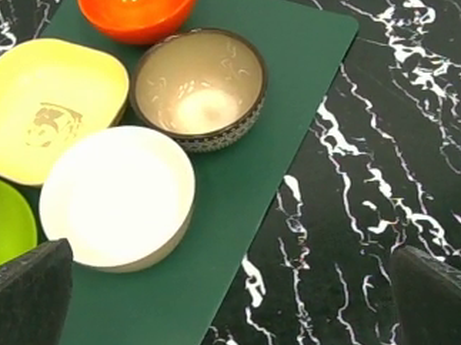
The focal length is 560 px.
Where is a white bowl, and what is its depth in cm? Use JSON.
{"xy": [119, 191], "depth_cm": 43.6}
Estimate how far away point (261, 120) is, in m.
0.495
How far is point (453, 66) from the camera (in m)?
0.503
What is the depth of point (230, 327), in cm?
41.3
